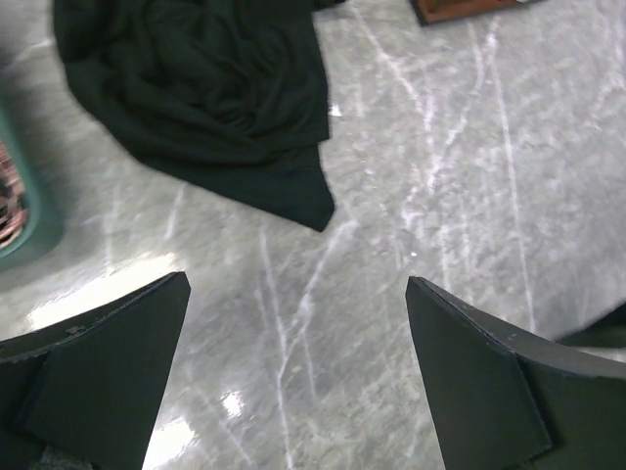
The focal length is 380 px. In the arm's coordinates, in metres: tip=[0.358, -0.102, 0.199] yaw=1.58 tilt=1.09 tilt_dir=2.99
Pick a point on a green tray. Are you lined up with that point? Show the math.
Green tray: at (42, 232)
Where the gripper would land if lowered straight down: (239, 295)
Offset right in the picture ≈ -0.130 m
Offset up in the picture ≈ 0.033 m
Picture right, in the arm's axes = (cos(yaw), sin(yaw)) = (cos(1.58), sin(1.58)) = (-0.009, 1.000)
Picture up, in the arm's axes = (-sin(yaw), cos(yaw)) = (-1.000, -0.009)
Move = offset right × picture right + offset up × picture up = -0.130 × (-0.009, 1.000) + 0.033 × (-1.000, -0.009) = (-0.032, -0.130) m
Target = tip + move = (0.358, -0.102) + (-0.032, -0.130) = (0.326, -0.232) m
Length of the move = √((-0.032)² + (-0.130)²) = 0.134 m
Lined up (within 0.02 m)? 0.134 ≥ 0.02, so no
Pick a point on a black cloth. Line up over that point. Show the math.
Black cloth: at (209, 88)
Where the gripper would land if lowered straight down: (239, 295)
Offset right in the picture ≈ -0.037 m
Offset up in the picture ≈ 0.158 m
Picture right, in the arm's axes = (cos(yaw), sin(yaw)) = (cos(1.58), sin(1.58)) = (-0.009, 1.000)
Picture up, in the arm's axes = (-sin(yaw), cos(yaw)) = (-1.000, -0.009)
Move = offset right × picture right + offset up × picture up = -0.037 × (-0.009, 1.000) + 0.158 × (-1.000, -0.009) = (-0.158, -0.038) m
Target = tip + move = (0.358, -0.102) + (-0.158, -0.038) = (0.200, -0.140) m
Length of the move = √((-0.158)² + (-0.038)²) = 0.163 m
Lined up to begin with (within 0.02 m)? 0.163 ≥ 0.02, so no
